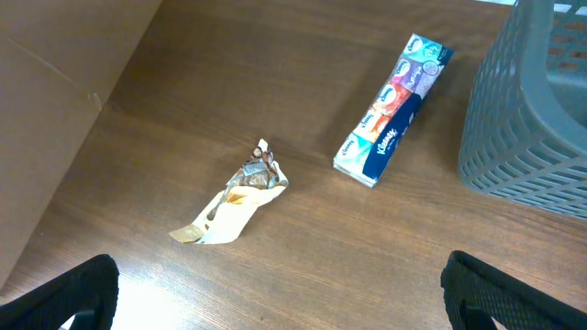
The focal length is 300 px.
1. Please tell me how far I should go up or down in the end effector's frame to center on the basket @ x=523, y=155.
down 40 millimetres
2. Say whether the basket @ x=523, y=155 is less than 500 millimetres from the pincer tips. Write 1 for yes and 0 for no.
1
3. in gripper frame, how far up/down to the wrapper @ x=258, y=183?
down 150 millimetres
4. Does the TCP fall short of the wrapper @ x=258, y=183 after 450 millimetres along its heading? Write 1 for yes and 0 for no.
0
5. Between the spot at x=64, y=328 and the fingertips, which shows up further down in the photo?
the spot at x=64, y=328
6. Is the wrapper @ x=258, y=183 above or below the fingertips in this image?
above
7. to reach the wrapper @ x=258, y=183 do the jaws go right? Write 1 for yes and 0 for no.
0
